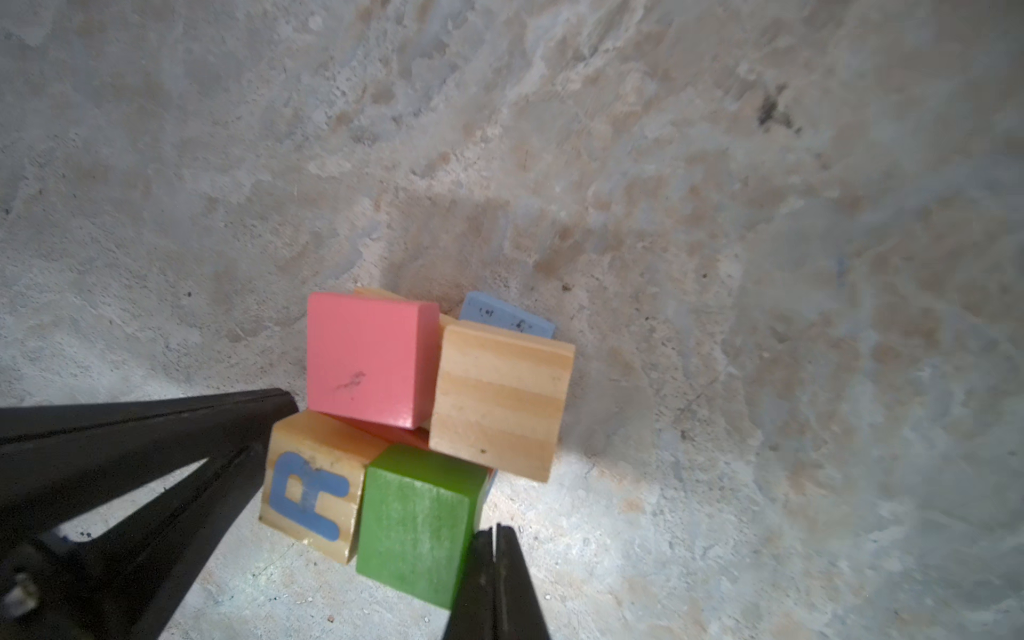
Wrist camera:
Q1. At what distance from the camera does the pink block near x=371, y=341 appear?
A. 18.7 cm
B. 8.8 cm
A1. B.

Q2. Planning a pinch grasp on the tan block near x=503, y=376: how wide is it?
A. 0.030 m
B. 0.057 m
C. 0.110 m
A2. A.

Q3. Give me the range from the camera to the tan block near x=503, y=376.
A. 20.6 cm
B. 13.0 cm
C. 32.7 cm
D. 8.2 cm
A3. D.

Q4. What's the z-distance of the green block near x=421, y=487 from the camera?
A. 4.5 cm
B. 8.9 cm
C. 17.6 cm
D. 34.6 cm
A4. B.

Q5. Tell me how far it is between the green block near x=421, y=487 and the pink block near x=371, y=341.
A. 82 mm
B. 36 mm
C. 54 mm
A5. B.

